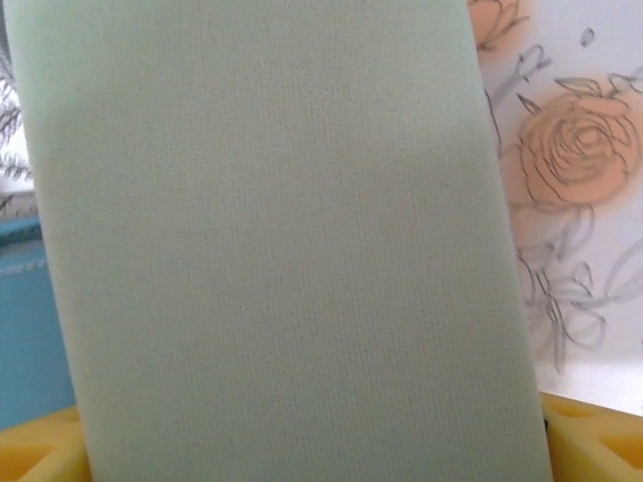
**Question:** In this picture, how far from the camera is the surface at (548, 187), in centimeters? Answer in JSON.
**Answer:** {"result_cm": 10.3}

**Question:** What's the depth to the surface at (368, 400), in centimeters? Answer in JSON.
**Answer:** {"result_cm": 5.9}

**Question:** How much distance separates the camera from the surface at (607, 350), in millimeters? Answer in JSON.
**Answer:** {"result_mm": 104}

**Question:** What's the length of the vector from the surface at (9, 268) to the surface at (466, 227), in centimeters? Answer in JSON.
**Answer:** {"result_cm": 9.9}

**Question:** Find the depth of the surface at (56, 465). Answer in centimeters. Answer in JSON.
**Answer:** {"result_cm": 6.2}

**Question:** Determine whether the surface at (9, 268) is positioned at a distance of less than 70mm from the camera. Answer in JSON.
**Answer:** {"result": false}

